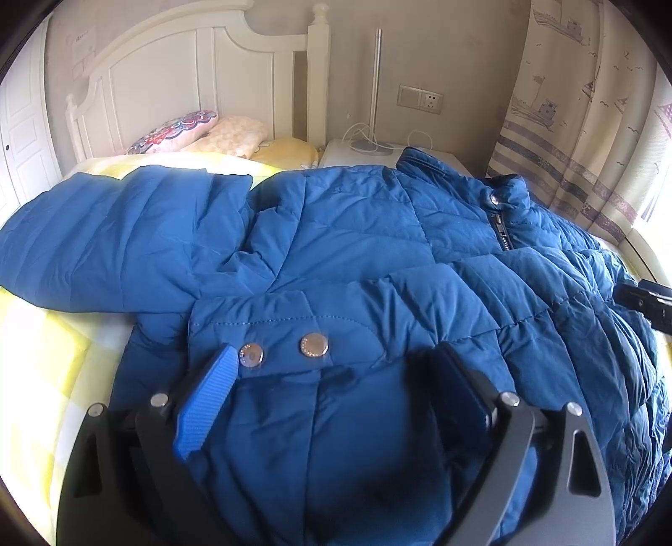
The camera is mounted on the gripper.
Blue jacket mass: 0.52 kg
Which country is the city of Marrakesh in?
Marrakesh is in Morocco.
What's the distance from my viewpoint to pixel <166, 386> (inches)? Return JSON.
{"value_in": 4.0}
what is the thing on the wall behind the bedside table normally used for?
plugging in electrical devices
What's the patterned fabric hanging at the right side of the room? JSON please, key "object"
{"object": "curtain"}
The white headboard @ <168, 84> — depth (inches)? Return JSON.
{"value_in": 27.4}
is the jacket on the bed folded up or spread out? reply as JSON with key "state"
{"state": "spread out"}
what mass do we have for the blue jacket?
The blue jacket's mass is 0.52 kg.
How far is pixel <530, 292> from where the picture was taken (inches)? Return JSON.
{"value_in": 5.4}
